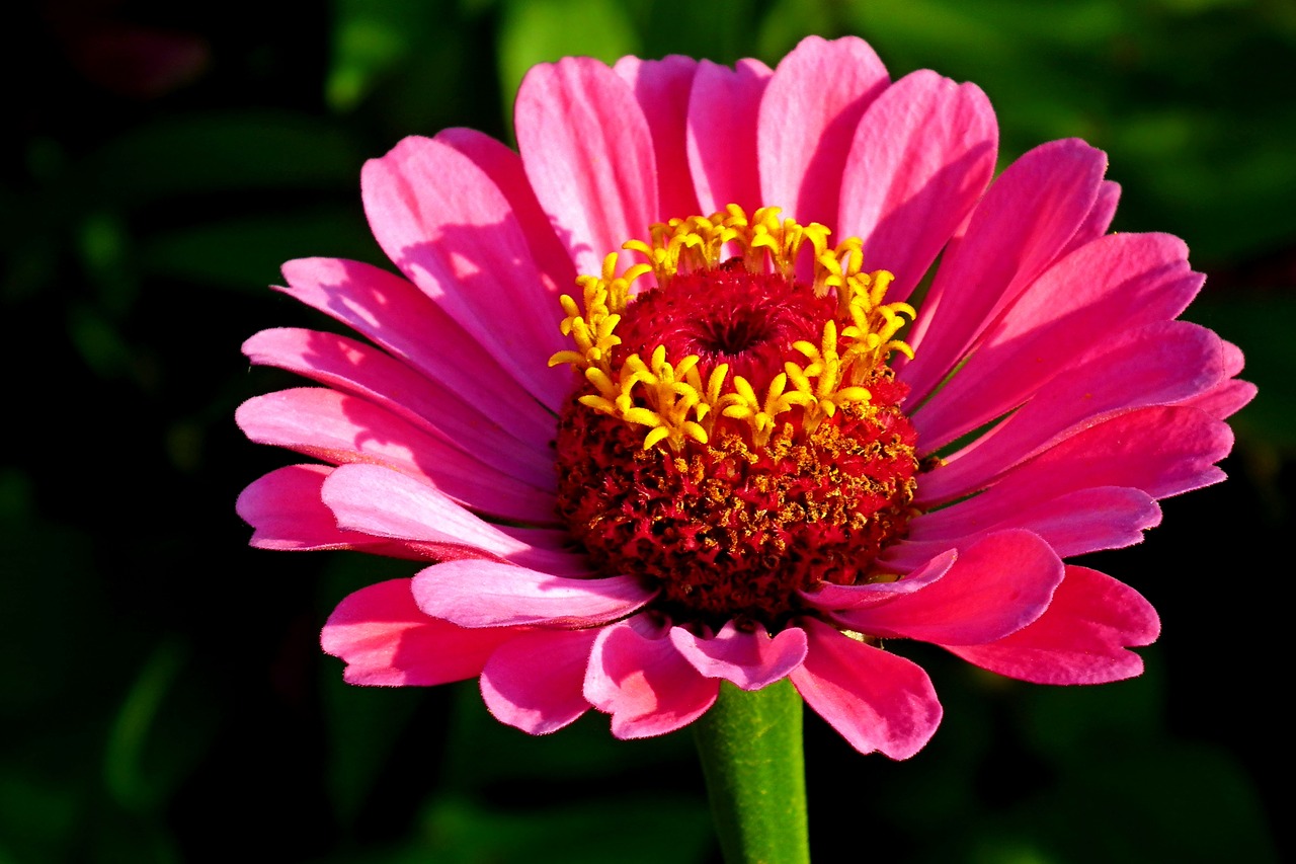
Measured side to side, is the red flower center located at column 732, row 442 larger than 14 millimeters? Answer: yes
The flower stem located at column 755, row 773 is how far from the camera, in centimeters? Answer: 13 centimeters
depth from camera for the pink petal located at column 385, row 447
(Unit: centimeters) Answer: 15 centimeters
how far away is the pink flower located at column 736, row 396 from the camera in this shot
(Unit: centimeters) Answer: 14 centimeters
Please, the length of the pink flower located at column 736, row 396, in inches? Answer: 3 inches
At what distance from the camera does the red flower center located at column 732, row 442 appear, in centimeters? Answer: 15 centimeters
